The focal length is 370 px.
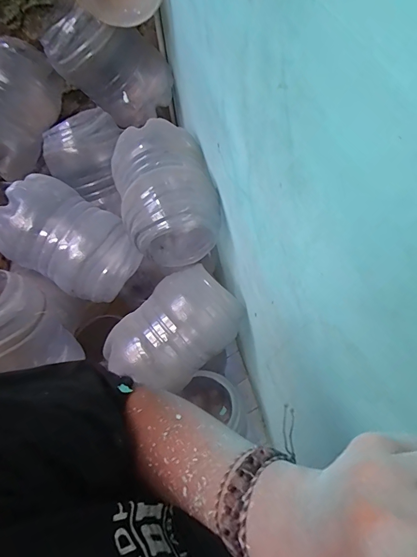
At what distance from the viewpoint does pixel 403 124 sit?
226mm

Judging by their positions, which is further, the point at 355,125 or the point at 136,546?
the point at 355,125

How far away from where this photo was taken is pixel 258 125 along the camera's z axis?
1.611 feet

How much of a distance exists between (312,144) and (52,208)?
725mm

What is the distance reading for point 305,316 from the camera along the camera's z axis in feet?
1.750

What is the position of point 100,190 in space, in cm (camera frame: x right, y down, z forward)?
(-31.2, -25.3, 108.0)

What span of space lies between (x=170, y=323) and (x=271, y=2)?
718 mm

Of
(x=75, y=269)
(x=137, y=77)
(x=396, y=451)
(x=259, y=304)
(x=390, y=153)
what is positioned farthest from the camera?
(x=137, y=77)

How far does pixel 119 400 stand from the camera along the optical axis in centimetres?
30.2

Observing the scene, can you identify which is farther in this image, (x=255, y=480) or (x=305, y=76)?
(x=305, y=76)

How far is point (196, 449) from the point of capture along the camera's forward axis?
0.249 m

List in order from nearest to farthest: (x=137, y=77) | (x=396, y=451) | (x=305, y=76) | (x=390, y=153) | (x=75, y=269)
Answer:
(x=396, y=451) → (x=390, y=153) → (x=305, y=76) → (x=75, y=269) → (x=137, y=77)

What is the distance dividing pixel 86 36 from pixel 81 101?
1.021ft

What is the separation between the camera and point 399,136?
23.1 cm

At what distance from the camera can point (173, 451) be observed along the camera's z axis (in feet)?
0.853

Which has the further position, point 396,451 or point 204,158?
point 204,158

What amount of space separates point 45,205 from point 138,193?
24.7 cm

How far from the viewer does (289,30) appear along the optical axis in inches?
13.48

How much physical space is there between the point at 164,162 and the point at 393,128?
71.2 cm

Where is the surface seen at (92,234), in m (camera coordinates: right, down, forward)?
(-0.299, -0.113, 0.962)

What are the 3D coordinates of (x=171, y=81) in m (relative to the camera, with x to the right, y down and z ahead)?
(-0.116, -0.627, 1.190)

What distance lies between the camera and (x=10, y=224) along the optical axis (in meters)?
0.910

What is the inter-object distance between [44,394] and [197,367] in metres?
0.739
